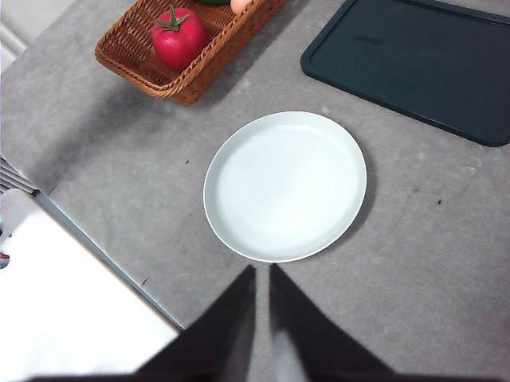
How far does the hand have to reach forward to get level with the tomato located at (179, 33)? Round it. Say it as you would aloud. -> sixteen inches
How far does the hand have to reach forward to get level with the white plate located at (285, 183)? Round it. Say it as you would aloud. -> eleven inches
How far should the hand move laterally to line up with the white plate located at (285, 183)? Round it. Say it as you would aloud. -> right: one inch
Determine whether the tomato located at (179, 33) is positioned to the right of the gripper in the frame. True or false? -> false
